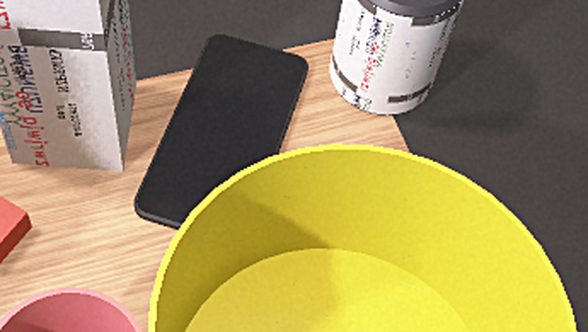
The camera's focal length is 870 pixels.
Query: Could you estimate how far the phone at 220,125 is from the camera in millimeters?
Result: About 586 millimeters.
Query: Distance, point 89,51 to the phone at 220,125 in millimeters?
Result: About 140 millimeters.
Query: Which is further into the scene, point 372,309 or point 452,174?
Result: Point 372,309.
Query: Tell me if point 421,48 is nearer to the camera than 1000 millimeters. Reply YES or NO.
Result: YES.
